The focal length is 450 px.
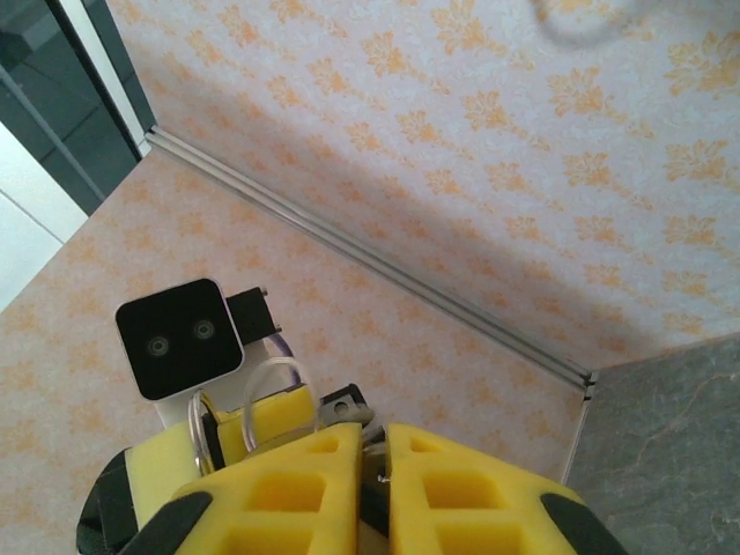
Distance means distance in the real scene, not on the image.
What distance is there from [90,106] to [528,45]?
3164mm

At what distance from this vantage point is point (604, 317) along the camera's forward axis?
2.235ft

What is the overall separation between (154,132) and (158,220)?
0.579ft

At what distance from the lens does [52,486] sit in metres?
0.668

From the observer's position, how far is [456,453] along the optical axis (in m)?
0.076

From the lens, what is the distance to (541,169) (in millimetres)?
500

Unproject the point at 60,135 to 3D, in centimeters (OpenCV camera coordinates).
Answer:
(-186.4, -81.8, 265.7)

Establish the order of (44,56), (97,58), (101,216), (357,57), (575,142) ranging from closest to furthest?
(575,142)
(357,57)
(101,216)
(97,58)
(44,56)

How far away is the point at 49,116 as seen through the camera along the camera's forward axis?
2.516 m

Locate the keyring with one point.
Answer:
[278,362]

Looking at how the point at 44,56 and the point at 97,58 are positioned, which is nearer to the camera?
the point at 97,58

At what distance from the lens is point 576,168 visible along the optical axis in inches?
18.73

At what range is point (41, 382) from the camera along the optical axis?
0.711 meters

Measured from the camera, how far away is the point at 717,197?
0.422m

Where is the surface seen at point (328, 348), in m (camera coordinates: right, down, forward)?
(-0.082, 0.134, 0.808)

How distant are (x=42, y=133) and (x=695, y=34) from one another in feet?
9.116

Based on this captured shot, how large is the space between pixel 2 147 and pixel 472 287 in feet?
6.911

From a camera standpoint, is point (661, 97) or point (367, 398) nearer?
point (661, 97)
